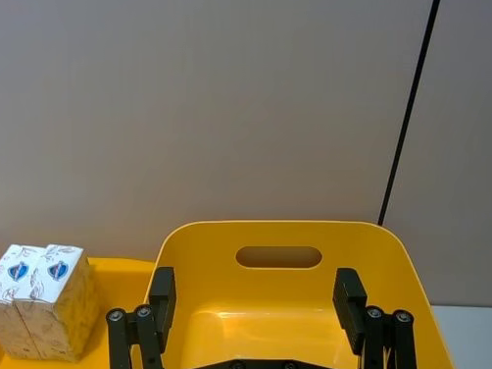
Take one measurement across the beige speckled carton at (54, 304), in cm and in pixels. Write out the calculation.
Physical span ≈ 7.3 cm
Edge pixels: (20, 314), (96, 293)
Span in pixels = √((96 − 20)² + (314 − 293)²) = 79 px
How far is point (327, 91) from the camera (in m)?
0.267
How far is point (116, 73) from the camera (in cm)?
27.3
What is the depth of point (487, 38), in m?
0.234
